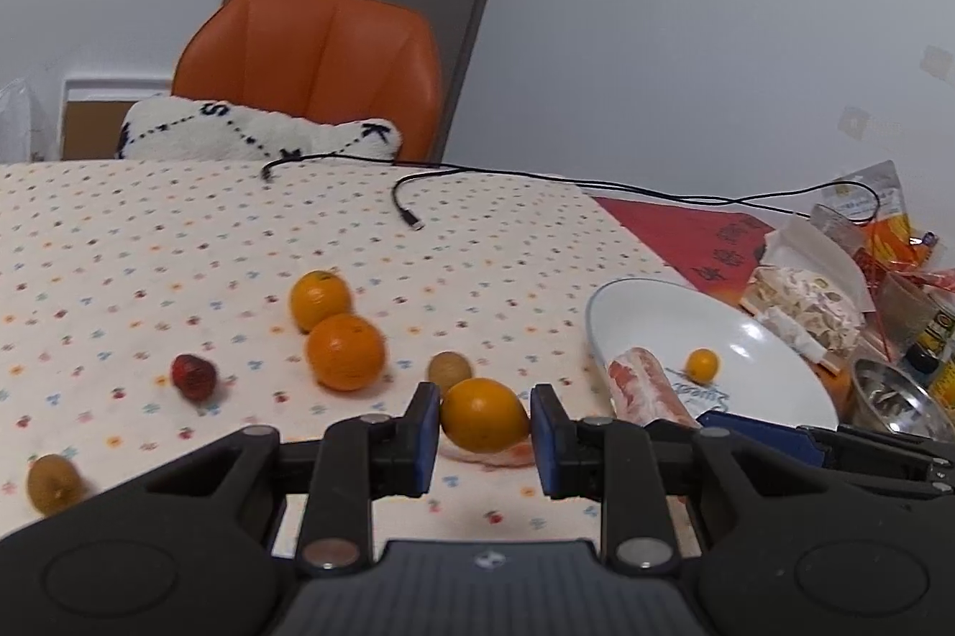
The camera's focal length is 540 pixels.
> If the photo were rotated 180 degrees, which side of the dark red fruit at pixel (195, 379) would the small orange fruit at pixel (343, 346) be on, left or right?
Left
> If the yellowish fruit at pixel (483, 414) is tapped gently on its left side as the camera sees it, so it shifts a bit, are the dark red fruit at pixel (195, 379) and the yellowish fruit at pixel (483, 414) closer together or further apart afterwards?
Further apart
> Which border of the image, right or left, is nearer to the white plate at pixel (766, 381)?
Right
